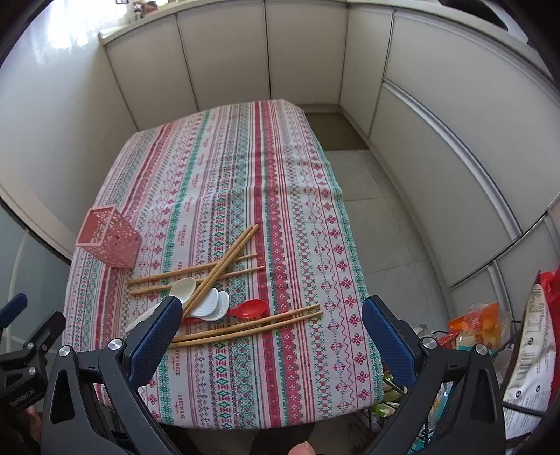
1. For this image, determine the depth of the point at x=337, y=175.
1. 136 cm
2. 86 cm
2. 86 cm
2. Give the 3D distance separating the point at x=197, y=134 and the point at x=337, y=175.
1. 129 cm
2. 27 cm
3. 59 cm
4. 12 cm
3. 59 cm
3. Give me the depth of the point at x=434, y=250.
1. 34 cm
2. 94 cm
3. 57 cm
3. 57 cm
4. Quick one: the point at x=329, y=62 or the point at x=254, y=105, which is farther out from the camera?
1. the point at x=254, y=105
2. the point at x=329, y=62
2. the point at x=329, y=62
5. If you stretched a string from the point at x=434, y=250 straight to the point at x=254, y=105, how long would it be?
1. 38 cm
2. 76 cm
2. 76 cm
6. So how much further back is the point at x=197, y=134 than the point at x=129, y=249, then?
1. 13 cm
2. 21 cm
2. 21 cm
